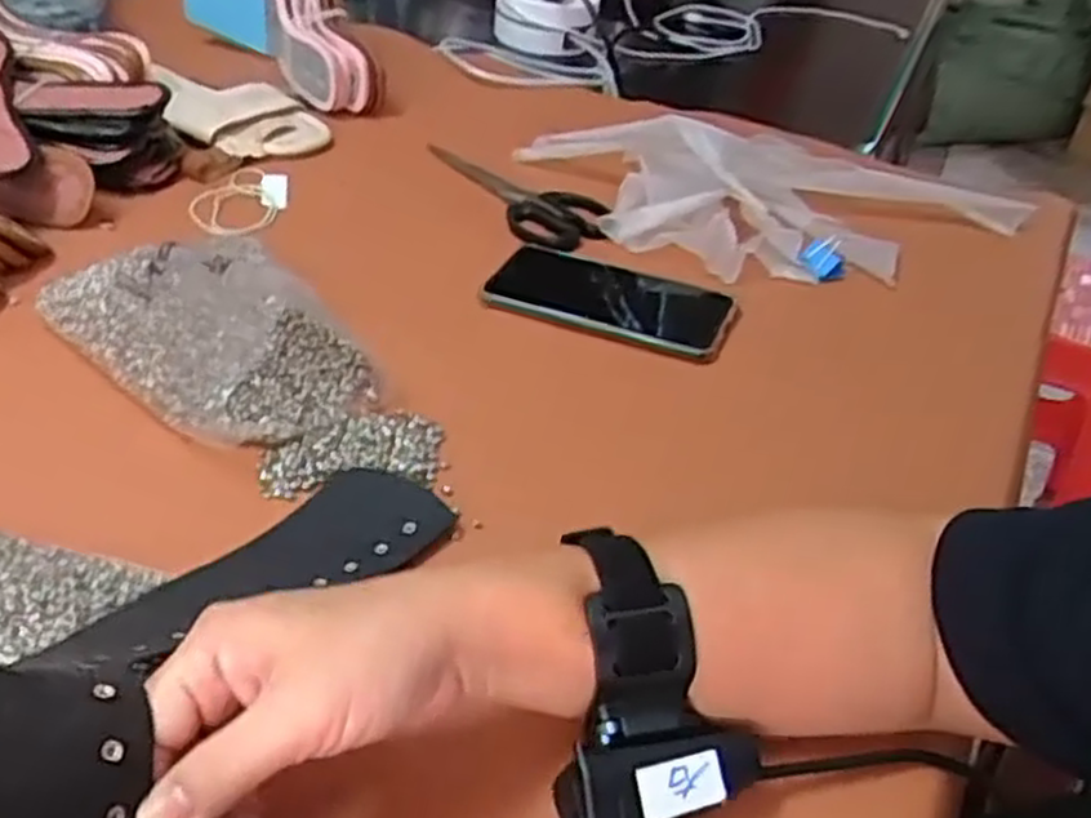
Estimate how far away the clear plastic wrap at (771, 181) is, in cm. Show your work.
Edge pixels: (514, 155), (1034, 207)
Real size ~ 36.9 cm
Size in pixels = sqrt((1034 - 514)**2 + (207 - 155)**2) = 523 px
Focal length ~ 980 px
Distance = focal length * real size / size in pixels = 980 * 36.9 / 523 = 69.1 cm
